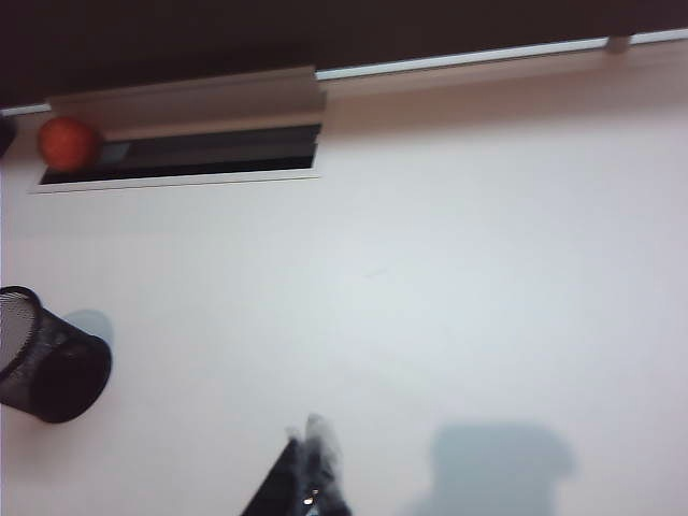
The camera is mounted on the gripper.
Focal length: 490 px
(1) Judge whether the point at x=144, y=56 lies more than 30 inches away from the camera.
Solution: no
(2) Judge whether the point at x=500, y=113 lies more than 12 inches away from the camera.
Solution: yes
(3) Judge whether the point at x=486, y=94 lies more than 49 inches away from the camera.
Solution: no
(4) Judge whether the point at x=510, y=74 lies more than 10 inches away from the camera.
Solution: yes
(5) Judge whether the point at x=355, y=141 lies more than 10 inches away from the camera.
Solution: yes
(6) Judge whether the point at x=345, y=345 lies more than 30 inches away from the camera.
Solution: no
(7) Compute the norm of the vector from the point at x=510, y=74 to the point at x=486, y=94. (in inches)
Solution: ~1.5 inches
